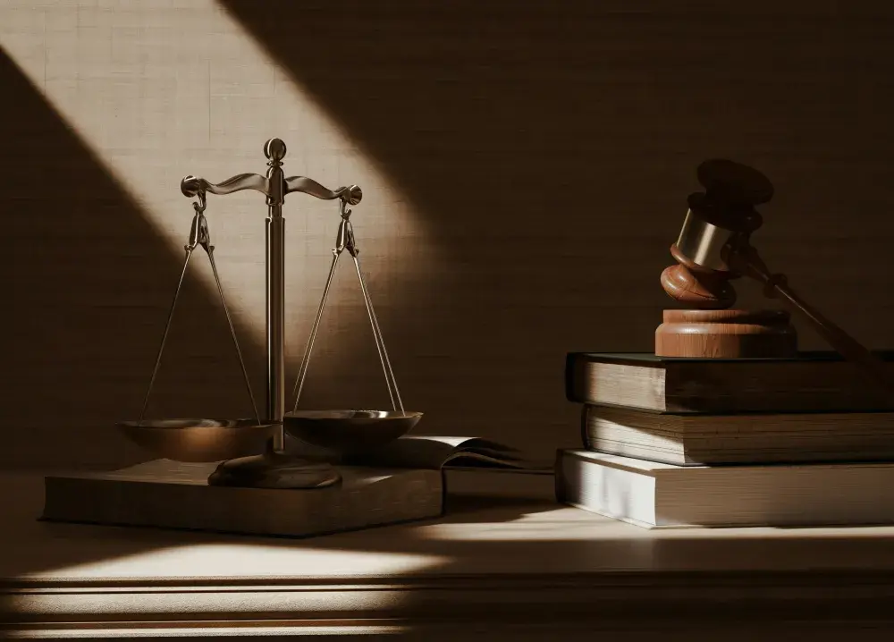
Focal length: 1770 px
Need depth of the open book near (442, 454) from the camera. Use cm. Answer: 133.4 cm
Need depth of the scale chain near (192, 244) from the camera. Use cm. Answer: 126.4 cm
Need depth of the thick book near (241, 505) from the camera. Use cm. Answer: 118.9 cm
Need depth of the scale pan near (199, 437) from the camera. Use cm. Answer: 121.0 cm
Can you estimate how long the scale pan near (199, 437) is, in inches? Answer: 4.1 in
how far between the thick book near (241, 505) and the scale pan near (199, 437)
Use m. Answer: 0.058 m
